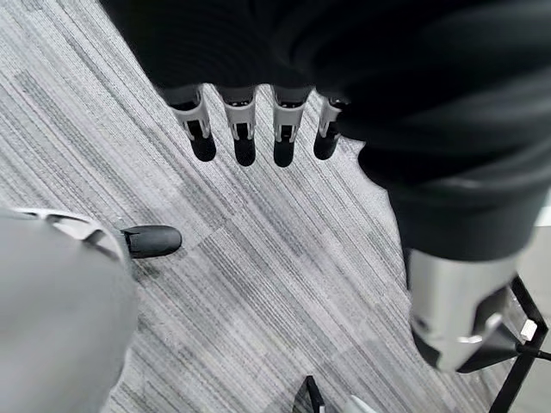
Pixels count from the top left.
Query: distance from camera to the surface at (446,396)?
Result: About 76.9 centimeters.
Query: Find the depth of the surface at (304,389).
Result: About 64.2 centimeters from the camera.
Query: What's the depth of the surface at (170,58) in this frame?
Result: Close to 7.6 centimeters.
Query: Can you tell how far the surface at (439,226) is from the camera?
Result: I'd say 5.9 centimeters.
